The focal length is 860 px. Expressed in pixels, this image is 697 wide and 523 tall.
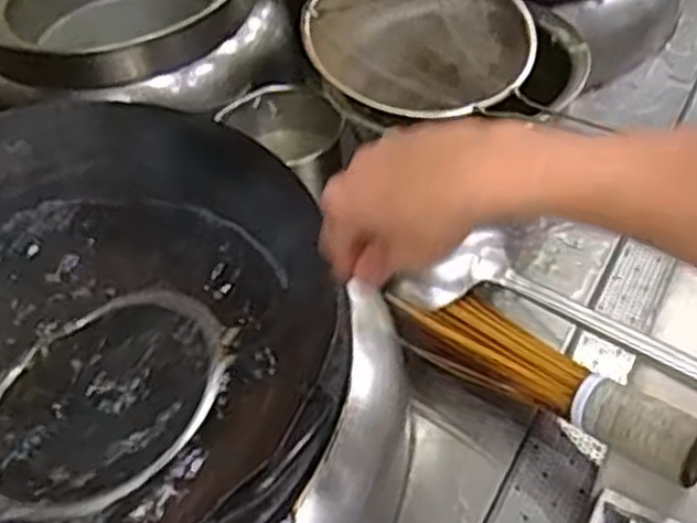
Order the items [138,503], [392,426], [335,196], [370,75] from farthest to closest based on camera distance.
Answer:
[370,75] > [392,426] > [138,503] > [335,196]

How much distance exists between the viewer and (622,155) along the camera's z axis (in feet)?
1.352

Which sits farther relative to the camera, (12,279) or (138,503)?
(12,279)

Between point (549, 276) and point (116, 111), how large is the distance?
0.441 meters

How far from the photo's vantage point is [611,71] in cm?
103.7

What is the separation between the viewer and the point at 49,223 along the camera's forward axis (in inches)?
31.01

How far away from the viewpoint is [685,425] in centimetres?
60.6

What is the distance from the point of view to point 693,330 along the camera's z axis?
69.9 cm

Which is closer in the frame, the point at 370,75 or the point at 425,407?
the point at 425,407

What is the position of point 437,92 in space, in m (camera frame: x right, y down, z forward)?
(0.090, -0.170, 0.855)

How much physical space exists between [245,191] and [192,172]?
0.153ft

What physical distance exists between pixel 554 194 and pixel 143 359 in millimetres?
381

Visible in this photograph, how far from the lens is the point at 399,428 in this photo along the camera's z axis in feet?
2.438

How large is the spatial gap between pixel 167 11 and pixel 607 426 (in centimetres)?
72.8

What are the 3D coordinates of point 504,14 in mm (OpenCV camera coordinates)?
(168, -264, 906)

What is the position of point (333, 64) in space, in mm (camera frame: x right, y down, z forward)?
(-14, -201, 880)

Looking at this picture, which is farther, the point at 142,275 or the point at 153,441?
the point at 142,275

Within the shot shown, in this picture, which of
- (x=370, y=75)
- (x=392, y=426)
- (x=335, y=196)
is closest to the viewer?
(x=335, y=196)

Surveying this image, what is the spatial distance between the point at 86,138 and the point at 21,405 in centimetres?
24.4

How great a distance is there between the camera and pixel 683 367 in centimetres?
68.7

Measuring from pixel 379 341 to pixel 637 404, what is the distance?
8.85 inches

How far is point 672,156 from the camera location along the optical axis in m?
0.406

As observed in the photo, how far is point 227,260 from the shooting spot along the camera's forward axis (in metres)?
0.742
